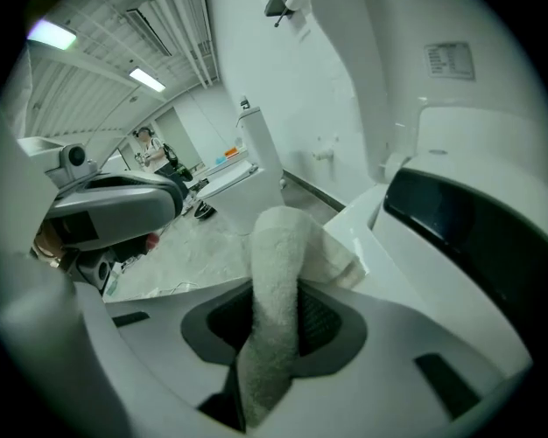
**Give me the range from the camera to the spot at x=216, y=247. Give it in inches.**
Approximately 38.5 in.

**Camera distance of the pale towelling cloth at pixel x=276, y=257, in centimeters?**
That's 9.5 cm.

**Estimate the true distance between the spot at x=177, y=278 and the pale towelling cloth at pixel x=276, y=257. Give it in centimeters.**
My estimate is 116.8 cm.

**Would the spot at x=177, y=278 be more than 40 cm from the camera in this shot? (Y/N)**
Y.

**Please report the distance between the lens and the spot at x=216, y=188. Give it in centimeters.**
Estimated at 70.0 cm.

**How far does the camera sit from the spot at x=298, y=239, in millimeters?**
The camera is 103 mm from the spot at x=298, y=239.

